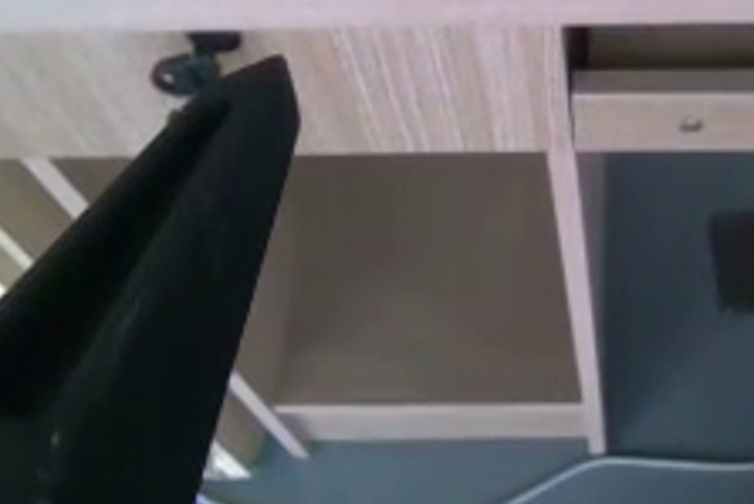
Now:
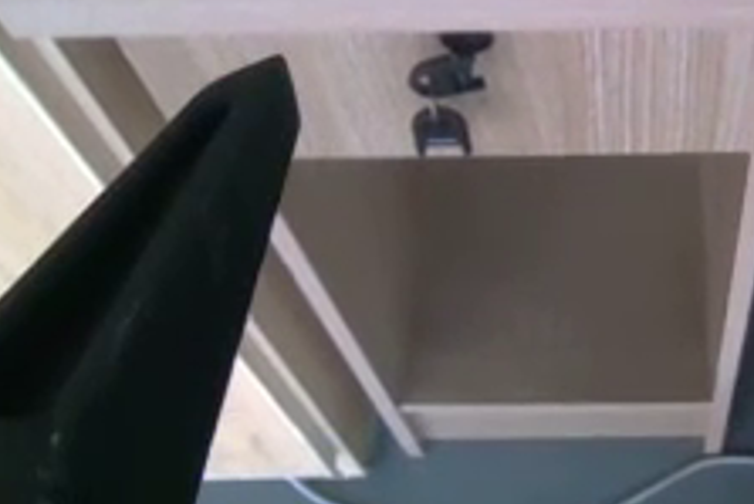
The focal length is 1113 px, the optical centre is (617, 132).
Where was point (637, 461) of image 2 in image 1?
[522, 462]
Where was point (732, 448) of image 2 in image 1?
[616, 449]
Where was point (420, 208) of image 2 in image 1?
[307, 209]
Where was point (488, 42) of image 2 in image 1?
[236, 41]
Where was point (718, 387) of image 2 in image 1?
[584, 388]
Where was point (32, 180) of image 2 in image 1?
out of view
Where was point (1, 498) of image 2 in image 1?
on the gripper
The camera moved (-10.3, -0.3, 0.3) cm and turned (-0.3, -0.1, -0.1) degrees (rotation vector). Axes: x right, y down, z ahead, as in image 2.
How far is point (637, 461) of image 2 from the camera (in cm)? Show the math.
Same point in image 1: (522, 462)
Lens distortion: small
With the camera's turn undone = (522, 462) rotated by (0.3, 0.1, 0.1) degrees = (524, 455)
Parallax in x = 524 - 637 = -113 px
Pixels from centre = 524 - 617 = -93 px
Depth = (focal length · move right - pixels from centre · move ahead) / parallax = (1113 · (-10.3) - (-93) · 0.3) / (-113) = (-11463.9 - (-27.9)) / (-113) = -11436 / (-113) = 101.2 cm
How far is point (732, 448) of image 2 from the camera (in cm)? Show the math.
Same point in image 1: (616, 449)
Lens distortion: small
With the camera's turn undone = (616, 449) rotated by (0.3, 0.1, 0.1) degrees = (617, 443)
Parallax in x = 617 - 732 = -115 px
Pixels from centre = 617 - 617 = 0 px
Depth = (focal length · move right - pixels from centre · move ahead) / parallax = (1113 · (-10.3) - 0 · 0.3) / (-115) = (-11463.9 - 0) / (-115) = -11463.9 / (-115) = 99.7 cm
